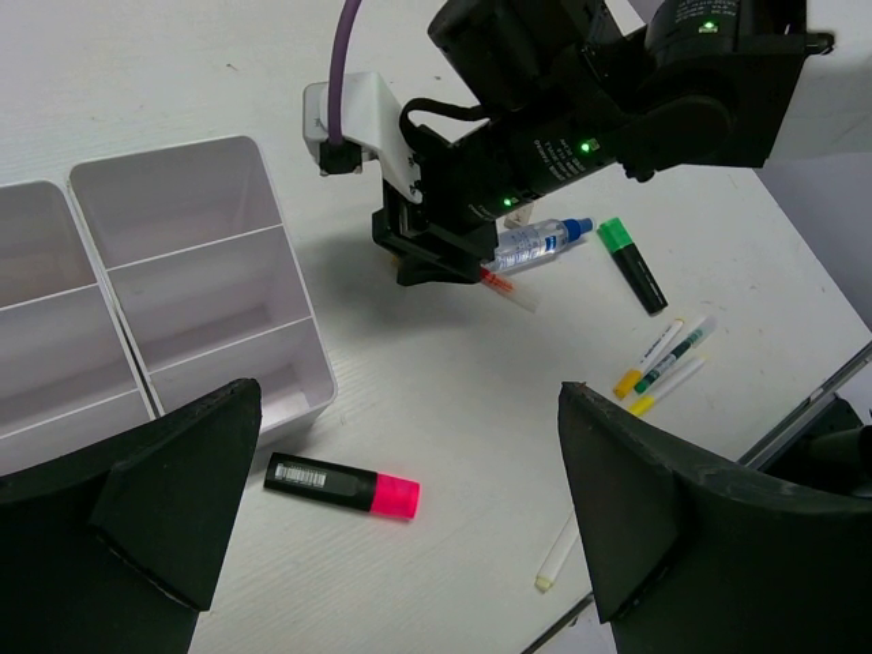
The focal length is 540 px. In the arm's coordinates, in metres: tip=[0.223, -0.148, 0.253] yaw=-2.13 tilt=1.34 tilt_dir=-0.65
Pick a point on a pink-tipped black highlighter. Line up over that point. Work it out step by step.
Pink-tipped black highlighter: pixel (341, 484)
Going straight down, the gripper lands at: (285, 501)
Error right in the picture ≈ 0.033 m
Error up in the picture ≈ 0.011 m
Picture right, in the arm's axes = (cos(yaw), sin(yaw)) = (cos(-2.13), sin(-2.13)) = (-0.531, -0.848)
Picture up, in the arm's axes = (-sin(yaw), cos(yaw)) = (0.848, -0.531)
Move = error right * picture right + error up * picture up = 0.033 * (-0.531, -0.848) + 0.011 * (0.848, -0.531) = (-0.008, -0.034) m
New position = tip + move = (0.223, -0.148) + (-0.008, -0.034) = (0.215, -0.182) m
Length of the move = sqrt((-0.008)^2 + (-0.034)^2) = 0.035 m
Lined up to begin with (within 0.02 m)? 0.035 >= 0.02, so no
